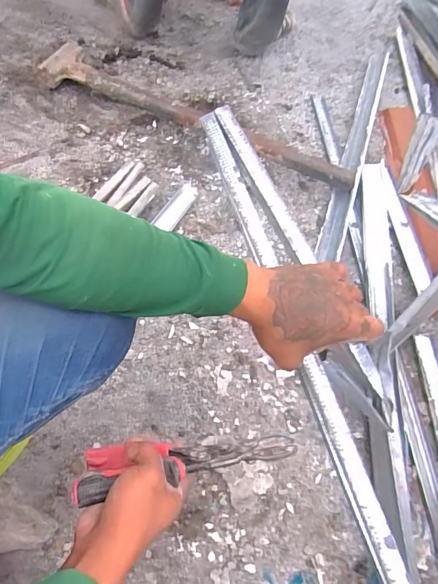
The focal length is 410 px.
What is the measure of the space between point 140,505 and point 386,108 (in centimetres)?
134.7

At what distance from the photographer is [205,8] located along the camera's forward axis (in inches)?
54.19

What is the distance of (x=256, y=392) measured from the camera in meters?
0.810

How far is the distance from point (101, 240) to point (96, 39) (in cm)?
115.4

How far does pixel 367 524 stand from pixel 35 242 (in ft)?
1.246

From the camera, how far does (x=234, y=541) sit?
26.90 inches

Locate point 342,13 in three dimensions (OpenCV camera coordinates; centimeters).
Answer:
(41.8, -99.3, 147.1)

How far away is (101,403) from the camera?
70.6cm

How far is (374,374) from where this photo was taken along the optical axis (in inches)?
17.52

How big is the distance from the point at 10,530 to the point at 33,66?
1.051 meters

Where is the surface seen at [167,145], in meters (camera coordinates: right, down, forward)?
(-0.147, -0.393, 1.048)

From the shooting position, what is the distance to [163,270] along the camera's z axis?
33.9 cm

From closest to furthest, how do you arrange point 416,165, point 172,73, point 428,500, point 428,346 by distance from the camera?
point 416,165 < point 428,500 < point 428,346 < point 172,73

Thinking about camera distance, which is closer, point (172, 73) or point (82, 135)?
point (82, 135)

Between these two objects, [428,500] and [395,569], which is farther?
[428,500]

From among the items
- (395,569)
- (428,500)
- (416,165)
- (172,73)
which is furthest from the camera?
(172,73)

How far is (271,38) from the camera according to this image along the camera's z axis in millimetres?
1197

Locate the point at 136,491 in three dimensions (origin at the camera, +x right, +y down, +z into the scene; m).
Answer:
(-0.078, 0.174, 0.366)

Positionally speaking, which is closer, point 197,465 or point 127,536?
point 127,536

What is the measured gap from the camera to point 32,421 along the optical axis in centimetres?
36.9

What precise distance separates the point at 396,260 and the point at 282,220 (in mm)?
655

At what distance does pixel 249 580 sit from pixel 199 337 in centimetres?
38.5

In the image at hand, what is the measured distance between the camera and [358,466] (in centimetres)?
41.7
